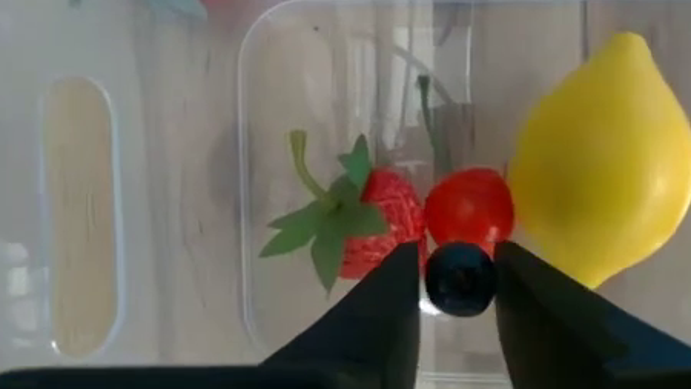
If the strawberry at (360, 220) were moved to the other side of the yellow lemon, which way would it travel in the picture, right or left?
Answer: right
If the gripper drifted off the strawberry at (360, 220) and ended up over the yellow lemon, which way did it drift, right or left?
Answer: right
